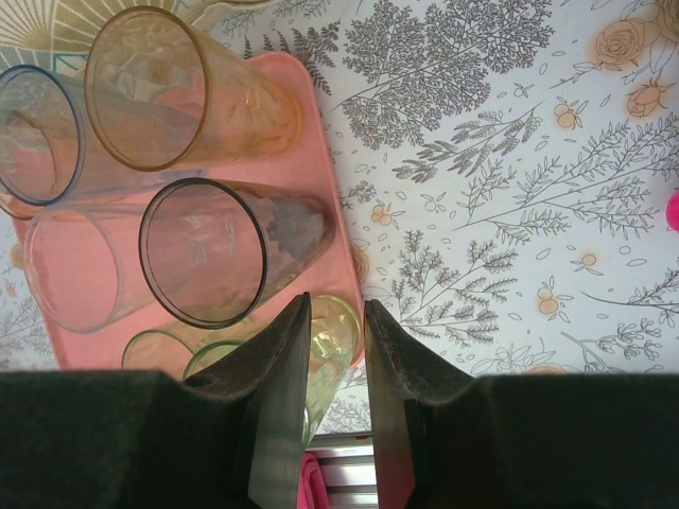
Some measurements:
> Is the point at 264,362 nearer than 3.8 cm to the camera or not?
No
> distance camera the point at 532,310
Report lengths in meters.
0.308 m
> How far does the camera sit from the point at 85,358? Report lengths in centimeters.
47.3 cm
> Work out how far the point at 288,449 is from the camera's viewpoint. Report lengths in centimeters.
9.0 cm
